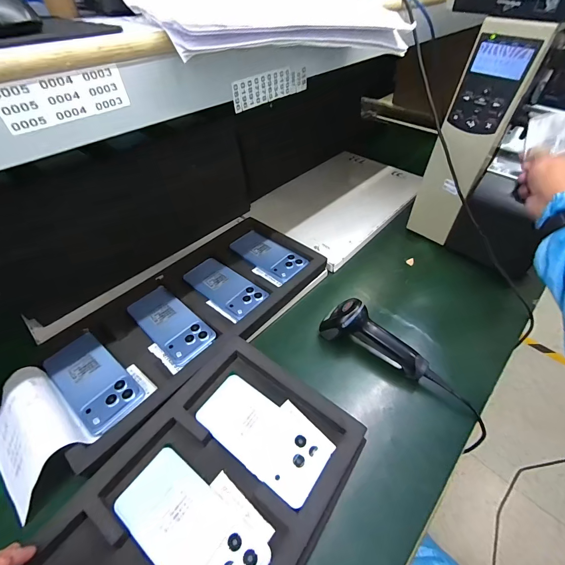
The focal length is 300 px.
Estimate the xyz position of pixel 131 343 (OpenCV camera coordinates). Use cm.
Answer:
(-22.8, 9.3, 45.4)

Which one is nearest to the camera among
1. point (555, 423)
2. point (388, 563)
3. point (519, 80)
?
point (388, 563)

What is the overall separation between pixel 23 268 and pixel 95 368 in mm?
246

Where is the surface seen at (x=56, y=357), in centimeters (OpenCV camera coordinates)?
(-33.1, 11.0, 43.8)

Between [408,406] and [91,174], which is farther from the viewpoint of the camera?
[91,174]

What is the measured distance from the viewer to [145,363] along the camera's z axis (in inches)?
17.12

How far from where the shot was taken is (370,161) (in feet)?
2.91

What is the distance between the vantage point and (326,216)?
696mm

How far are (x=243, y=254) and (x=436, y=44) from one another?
18.68 inches

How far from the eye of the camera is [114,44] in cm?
22.6

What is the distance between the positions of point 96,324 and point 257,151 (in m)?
0.50

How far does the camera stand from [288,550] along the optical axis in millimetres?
291

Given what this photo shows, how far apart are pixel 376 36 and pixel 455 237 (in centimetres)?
39.8

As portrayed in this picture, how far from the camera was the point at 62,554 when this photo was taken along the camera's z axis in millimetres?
298

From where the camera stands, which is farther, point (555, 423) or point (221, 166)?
point (555, 423)

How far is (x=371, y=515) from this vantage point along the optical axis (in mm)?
356

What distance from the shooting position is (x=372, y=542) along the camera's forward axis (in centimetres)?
34.2

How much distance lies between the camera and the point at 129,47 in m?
0.23

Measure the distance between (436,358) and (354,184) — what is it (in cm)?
54.1

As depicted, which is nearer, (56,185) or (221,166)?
(56,185)

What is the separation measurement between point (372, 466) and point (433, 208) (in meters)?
0.50

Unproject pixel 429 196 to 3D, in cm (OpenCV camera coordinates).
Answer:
(30.1, -17.6, 61.1)

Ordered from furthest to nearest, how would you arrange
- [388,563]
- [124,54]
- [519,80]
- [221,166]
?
[221,166]
[519,80]
[388,563]
[124,54]
